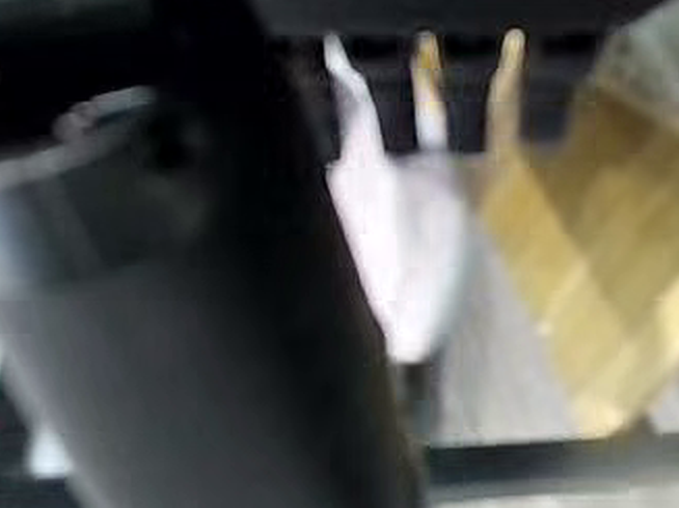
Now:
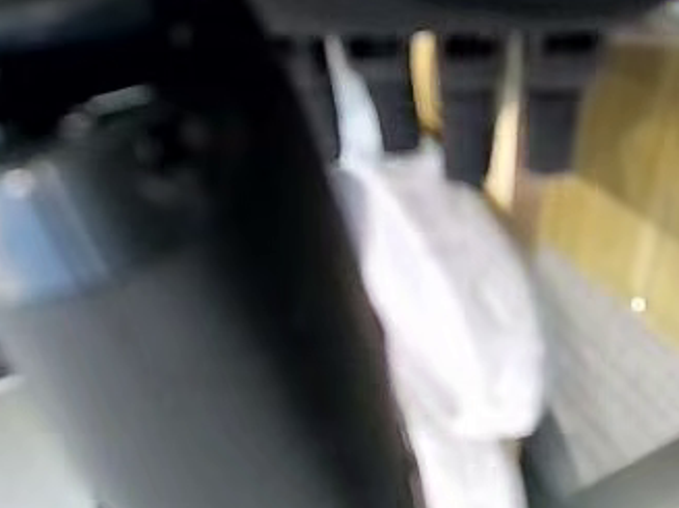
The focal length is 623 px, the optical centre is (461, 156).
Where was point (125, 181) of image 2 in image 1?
on the gripper
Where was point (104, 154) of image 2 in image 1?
on the gripper
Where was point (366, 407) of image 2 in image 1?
on the gripper
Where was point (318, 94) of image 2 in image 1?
on the gripper
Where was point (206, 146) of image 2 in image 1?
on the gripper
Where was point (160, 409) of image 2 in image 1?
on the gripper
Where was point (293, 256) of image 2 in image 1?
on the gripper
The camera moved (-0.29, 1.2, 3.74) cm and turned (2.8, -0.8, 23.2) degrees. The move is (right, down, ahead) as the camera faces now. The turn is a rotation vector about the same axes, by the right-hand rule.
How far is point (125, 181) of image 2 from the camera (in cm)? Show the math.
Match in image 1: it moves with the camera, so can't triangulate
Depth ≈ 5.2 cm
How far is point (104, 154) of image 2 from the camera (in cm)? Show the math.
Match in image 1: it moves with the camera, so can't triangulate
Depth ≈ 5.1 cm
